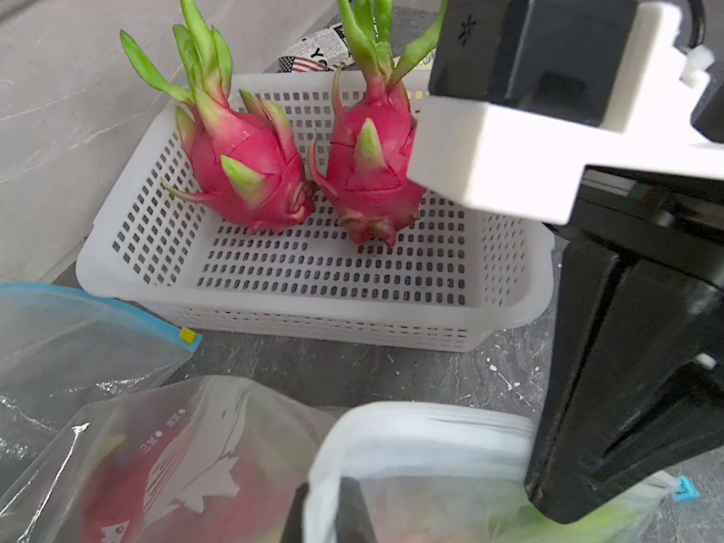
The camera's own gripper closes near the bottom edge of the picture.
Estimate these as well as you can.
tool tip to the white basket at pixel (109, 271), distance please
Approximately 0.345 m.
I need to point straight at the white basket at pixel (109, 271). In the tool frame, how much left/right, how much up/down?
Left by 0.172 m; down by 0.114 m.
